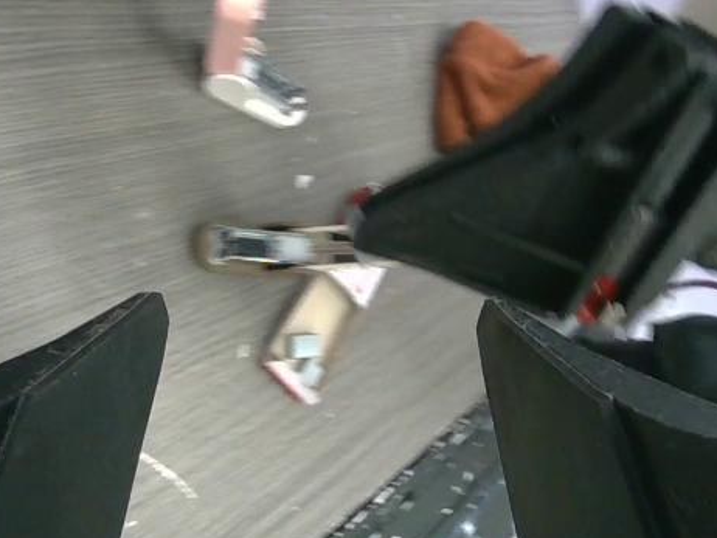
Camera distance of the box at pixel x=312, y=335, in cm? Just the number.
34.0

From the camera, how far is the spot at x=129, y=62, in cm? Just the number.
27.9

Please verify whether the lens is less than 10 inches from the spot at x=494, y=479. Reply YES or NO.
NO

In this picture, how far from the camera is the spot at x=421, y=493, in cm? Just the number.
40.3

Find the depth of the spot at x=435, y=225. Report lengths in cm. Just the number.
21.6

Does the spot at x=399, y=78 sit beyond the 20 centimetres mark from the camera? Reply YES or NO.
YES

